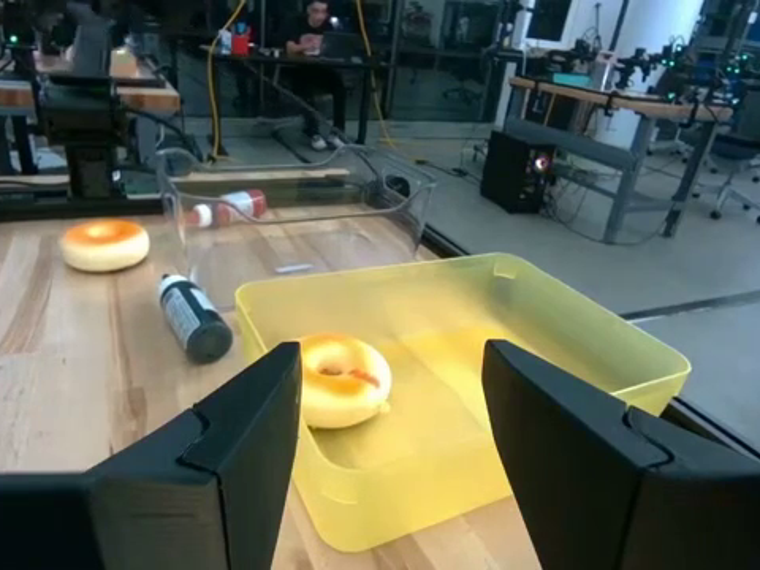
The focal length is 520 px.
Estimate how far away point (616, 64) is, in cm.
306.8
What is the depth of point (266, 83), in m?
3.765
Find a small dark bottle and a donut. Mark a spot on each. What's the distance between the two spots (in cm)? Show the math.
Small dark bottle: pixel (201, 330), depth: about 37.2 cm
Donut: pixel (106, 244), depth: about 49.8 cm
Gap in the image plane: about 14.8 cm
Depth gap = 49.8 - 37.2 = 12.6 cm
Distance = sqrt(gap in the image plane^2 + depth gap^2) = sqrt(14.8^2 + 12.6^2) = 19.4 cm
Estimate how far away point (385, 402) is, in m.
0.362
